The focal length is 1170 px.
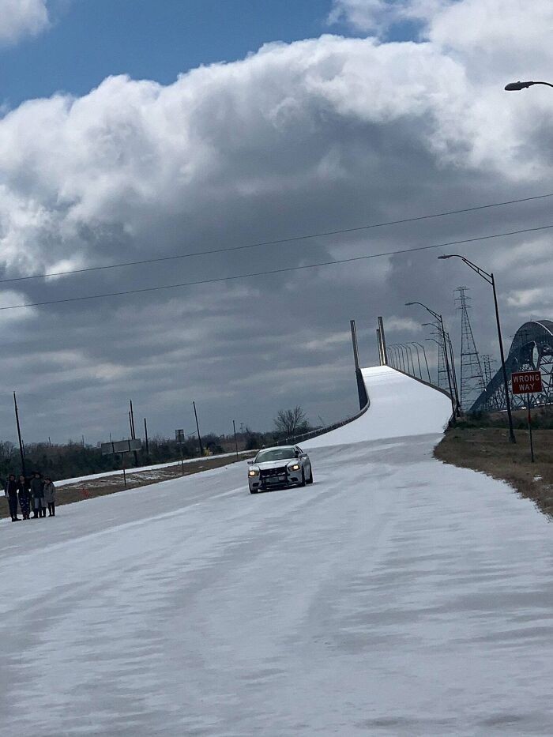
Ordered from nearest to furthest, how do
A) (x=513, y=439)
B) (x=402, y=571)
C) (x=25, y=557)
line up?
1. (x=402, y=571)
2. (x=25, y=557)
3. (x=513, y=439)

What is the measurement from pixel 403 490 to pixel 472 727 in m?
24.2

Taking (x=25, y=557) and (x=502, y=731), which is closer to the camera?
(x=502, y=731)

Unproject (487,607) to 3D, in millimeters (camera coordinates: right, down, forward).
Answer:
(1885, 2143, 10508)

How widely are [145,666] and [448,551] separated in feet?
22.6

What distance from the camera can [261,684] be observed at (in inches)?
318

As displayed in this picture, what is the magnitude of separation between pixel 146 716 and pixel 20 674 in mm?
2220

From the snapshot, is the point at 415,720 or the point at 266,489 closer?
the point at 415,720

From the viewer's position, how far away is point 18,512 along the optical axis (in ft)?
163

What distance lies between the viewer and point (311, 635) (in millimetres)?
9914

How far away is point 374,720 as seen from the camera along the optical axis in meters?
6.80

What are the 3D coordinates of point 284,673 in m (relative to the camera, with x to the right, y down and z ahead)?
(0.06, 2.18, 8.41)

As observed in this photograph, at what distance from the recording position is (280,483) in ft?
126

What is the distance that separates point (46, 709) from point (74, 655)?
2110mm

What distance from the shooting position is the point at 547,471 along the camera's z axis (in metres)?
31.9

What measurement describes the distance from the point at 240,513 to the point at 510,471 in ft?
31.2

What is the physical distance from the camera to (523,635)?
29.8 ft

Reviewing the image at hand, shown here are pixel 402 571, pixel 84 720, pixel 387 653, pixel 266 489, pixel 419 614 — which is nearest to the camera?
pixel 84 720

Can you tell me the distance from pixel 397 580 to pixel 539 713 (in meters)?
6.28

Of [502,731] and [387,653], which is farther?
[387,653]

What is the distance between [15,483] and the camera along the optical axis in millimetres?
39875

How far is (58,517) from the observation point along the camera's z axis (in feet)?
127

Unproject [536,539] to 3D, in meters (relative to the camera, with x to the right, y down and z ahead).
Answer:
(3.49, 2.29, 15.72)
